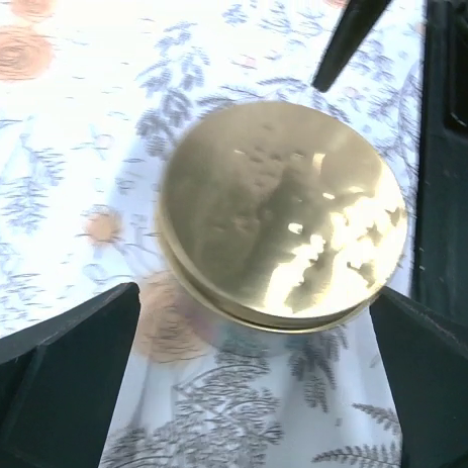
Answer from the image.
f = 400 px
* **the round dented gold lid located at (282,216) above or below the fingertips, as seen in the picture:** above
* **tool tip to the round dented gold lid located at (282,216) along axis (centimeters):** 0.6
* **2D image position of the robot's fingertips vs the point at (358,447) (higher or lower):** higher
